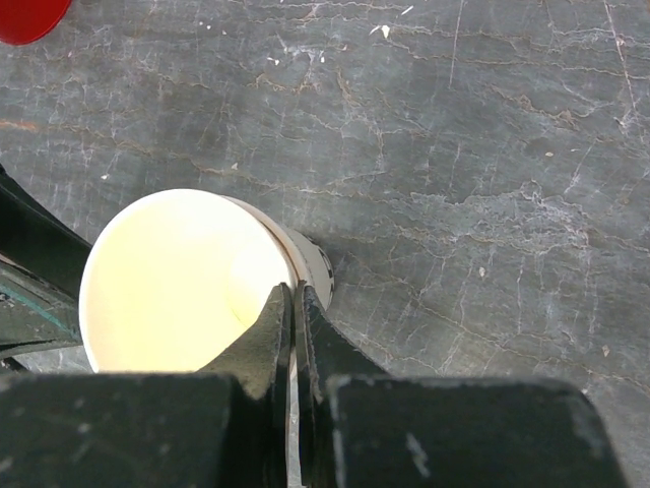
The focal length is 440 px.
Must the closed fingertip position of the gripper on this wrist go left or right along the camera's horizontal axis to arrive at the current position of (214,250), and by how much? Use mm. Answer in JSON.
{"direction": "left", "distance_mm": 36}

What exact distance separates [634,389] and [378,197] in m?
0.168

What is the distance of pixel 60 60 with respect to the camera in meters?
0.334

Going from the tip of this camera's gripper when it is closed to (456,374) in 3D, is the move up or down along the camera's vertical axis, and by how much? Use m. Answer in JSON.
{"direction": "down", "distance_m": 0.057}

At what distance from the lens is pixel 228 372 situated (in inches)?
3.05

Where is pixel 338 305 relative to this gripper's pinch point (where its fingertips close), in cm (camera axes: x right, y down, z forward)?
(1.8, 2.1, 12.2)

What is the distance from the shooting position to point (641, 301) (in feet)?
0.772

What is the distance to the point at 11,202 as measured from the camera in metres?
0.193

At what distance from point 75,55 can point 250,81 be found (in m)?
0.154

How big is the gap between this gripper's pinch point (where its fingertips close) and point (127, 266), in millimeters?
65

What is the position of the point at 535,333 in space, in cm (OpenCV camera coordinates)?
(11.5, 4.9, 24.6)

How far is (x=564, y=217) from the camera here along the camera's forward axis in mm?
246

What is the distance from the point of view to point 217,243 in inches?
7.00

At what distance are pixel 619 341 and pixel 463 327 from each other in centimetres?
7.7

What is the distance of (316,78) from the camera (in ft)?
0.932

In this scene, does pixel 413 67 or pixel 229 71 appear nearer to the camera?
pixel 413 67

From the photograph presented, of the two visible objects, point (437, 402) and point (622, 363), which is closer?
point (437, 402)

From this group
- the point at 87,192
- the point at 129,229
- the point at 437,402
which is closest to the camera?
the point at 437,402

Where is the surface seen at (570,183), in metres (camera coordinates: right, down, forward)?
(0.133, -0.033, 0.247)

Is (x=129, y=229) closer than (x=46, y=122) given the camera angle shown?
Yes

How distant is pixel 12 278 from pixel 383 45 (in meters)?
0.237

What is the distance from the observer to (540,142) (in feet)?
0.824

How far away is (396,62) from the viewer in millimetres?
273

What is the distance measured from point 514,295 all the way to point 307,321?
17.9cm

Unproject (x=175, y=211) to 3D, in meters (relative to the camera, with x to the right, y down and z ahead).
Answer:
(-0.054, -0.011, 0.154)

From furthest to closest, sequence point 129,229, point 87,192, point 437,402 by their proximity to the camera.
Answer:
point 87,192
point 129,229
point 437,402

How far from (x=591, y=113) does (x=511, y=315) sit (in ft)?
0.389
